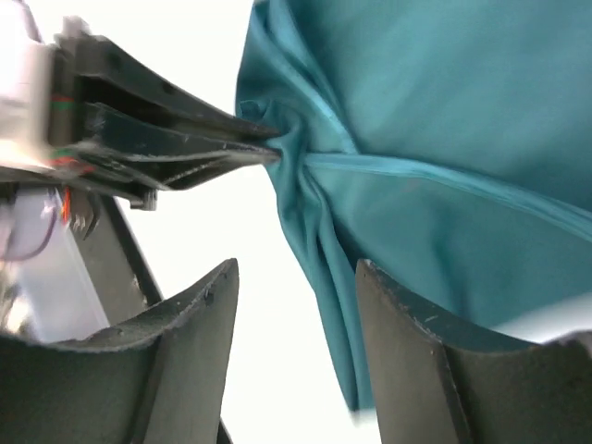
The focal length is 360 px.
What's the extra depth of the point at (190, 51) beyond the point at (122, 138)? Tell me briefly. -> Around 15.6 cm deeper.
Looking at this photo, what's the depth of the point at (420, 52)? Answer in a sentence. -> The point at (420, 52) sits about 21.1 cm away.
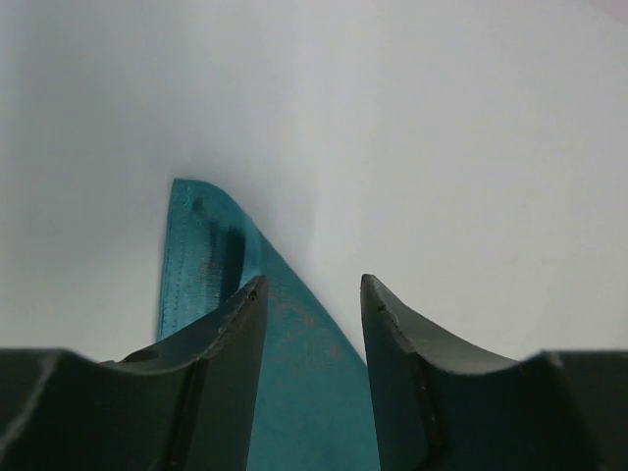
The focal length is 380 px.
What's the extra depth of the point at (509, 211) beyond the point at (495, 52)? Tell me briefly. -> Around 3.4 cm deeper.
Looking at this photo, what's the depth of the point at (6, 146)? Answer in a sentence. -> The point at (6, 146) sits about 13.5 cm away.
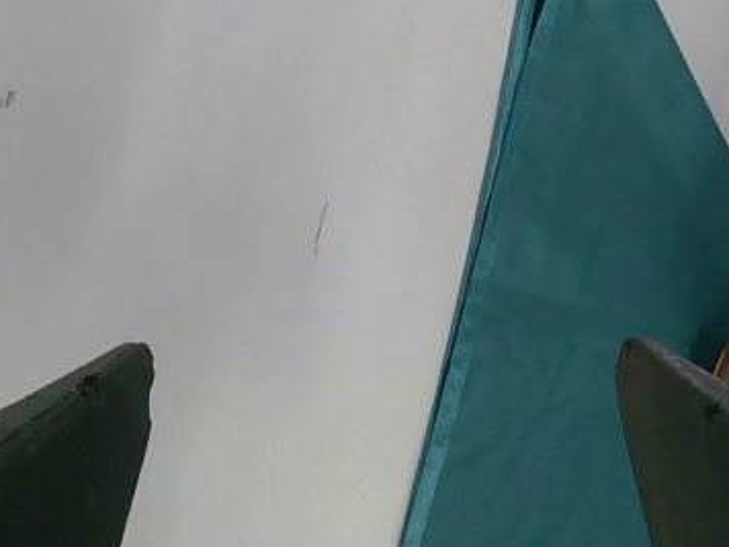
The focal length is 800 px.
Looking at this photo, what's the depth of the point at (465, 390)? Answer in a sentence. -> The point at (465, 390) sits about 36.8 cm away.
